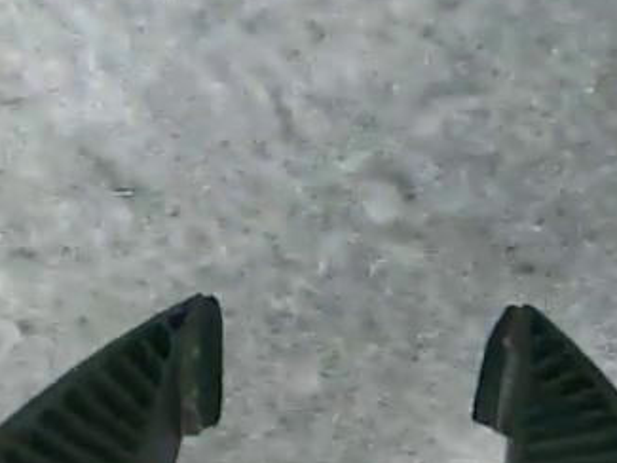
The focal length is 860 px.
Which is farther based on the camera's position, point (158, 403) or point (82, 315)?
point (82, 315)

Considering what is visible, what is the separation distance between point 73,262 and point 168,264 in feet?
0.08

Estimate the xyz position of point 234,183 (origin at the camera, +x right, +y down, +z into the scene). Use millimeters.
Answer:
(-17, -11, 198)

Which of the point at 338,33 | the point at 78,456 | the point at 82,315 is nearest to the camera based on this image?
the point at 78,456

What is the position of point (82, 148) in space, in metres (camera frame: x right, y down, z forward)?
(-0.052, -0.019, 0.195)

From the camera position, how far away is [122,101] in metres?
0.19

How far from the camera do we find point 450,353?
225 millimetres

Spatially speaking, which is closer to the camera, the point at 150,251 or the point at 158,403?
the point at 158,403

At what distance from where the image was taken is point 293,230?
0.674 ft

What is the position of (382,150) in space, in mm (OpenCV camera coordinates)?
(17, -18, 192)

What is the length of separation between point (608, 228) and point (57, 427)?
142 millimetres

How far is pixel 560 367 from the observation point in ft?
0.37

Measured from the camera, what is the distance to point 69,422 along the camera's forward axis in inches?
4.04

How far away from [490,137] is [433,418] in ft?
0.28

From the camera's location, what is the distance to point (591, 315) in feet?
0.71

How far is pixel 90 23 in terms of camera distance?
6.99 inches

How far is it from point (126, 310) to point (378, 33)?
0.10 m

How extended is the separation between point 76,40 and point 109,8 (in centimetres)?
1.1

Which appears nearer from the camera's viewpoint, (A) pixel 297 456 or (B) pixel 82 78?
(B) pixel 82 78

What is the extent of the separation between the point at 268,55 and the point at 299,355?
84 mm

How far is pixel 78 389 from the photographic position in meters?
0.11

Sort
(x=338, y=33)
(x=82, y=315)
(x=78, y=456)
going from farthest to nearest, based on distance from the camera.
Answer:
(x=82, y=315)
(x=338, y=33)
(x=78, y=456)

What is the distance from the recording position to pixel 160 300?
219 millimetres
